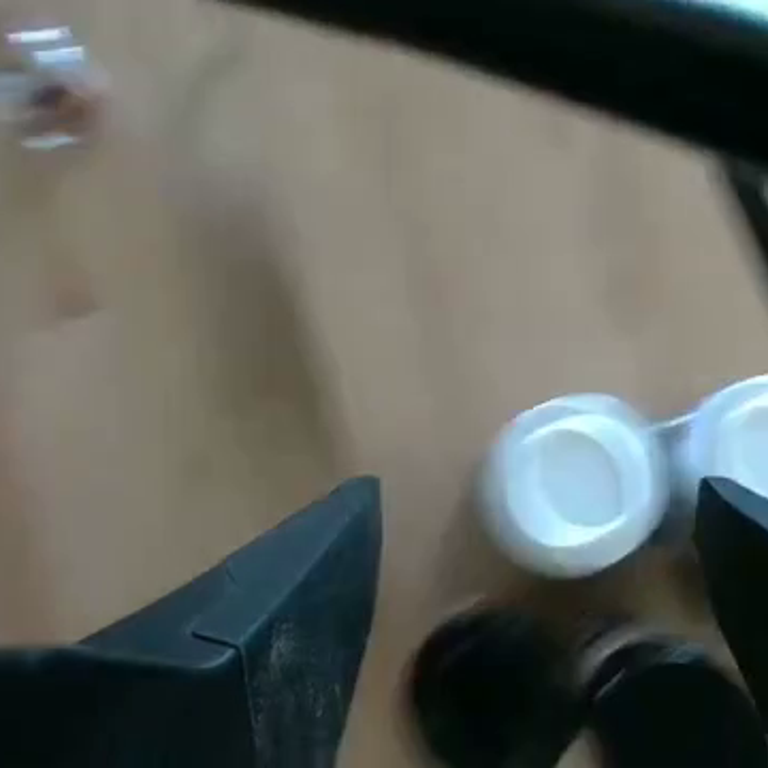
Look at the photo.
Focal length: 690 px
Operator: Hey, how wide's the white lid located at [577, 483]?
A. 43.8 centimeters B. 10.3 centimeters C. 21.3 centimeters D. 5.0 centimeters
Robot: D
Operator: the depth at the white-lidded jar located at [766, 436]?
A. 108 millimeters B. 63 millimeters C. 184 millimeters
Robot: C
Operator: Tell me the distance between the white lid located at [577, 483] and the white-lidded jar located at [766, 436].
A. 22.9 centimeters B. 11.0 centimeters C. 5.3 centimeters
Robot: C
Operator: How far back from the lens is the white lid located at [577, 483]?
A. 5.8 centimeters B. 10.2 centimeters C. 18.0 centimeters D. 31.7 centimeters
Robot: C
